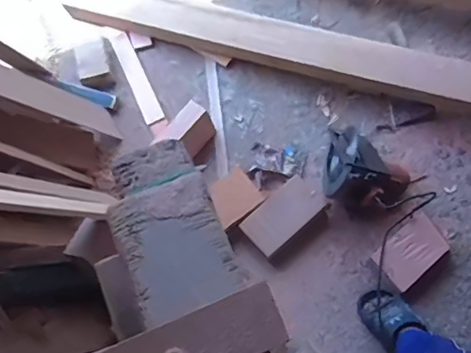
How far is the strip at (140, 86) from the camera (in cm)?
146.2
